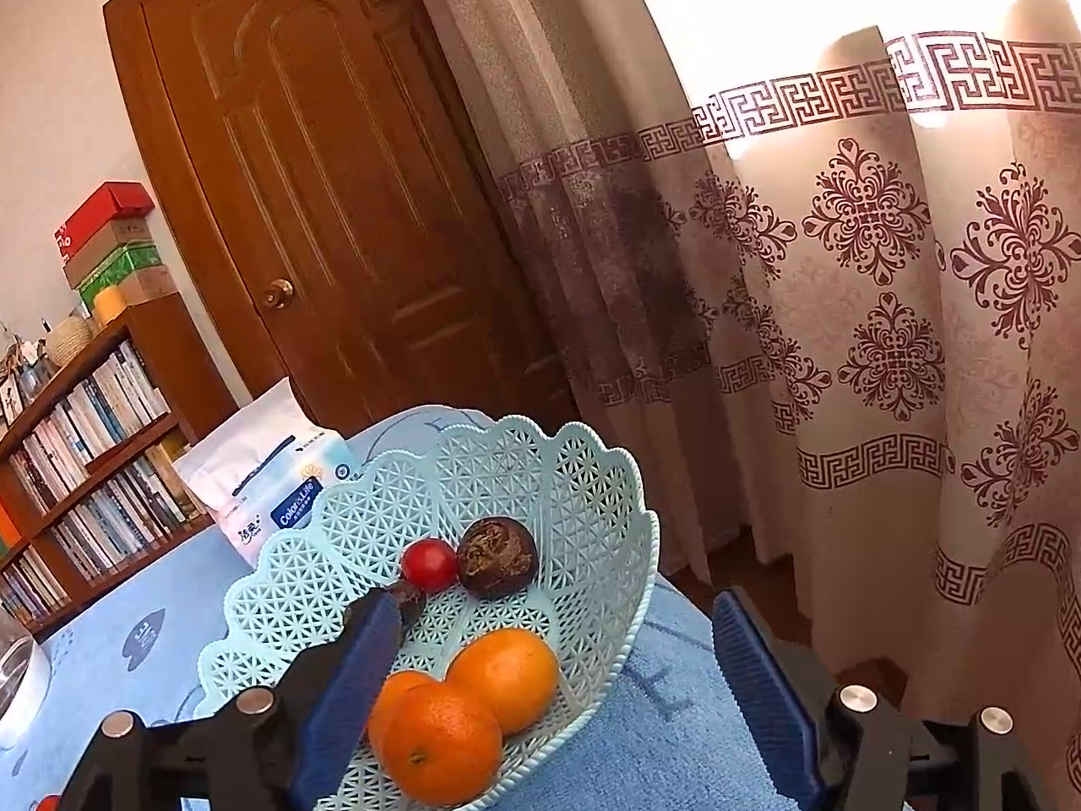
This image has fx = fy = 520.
the fruit located at <498, 554> grasp width ... 1.5 in
estimated depth of the orange located at <507, 668> ... 6.5 in
distance from camera to the fruit located at <498, 554> ... 9.0 in
sensor-to-lattice basket located at <573, 489> distance ... 9.3 in
